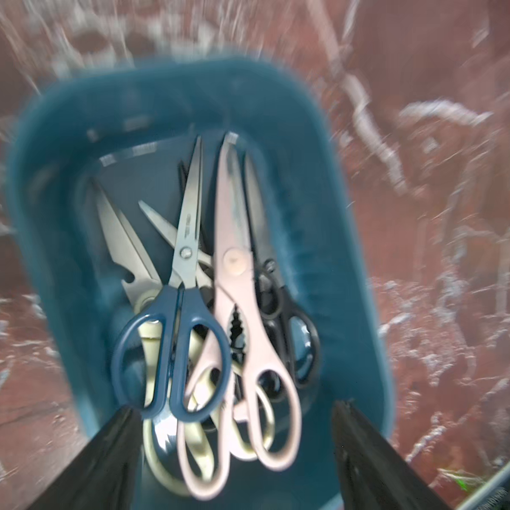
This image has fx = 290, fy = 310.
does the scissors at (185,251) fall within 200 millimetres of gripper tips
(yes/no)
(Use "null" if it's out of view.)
yes

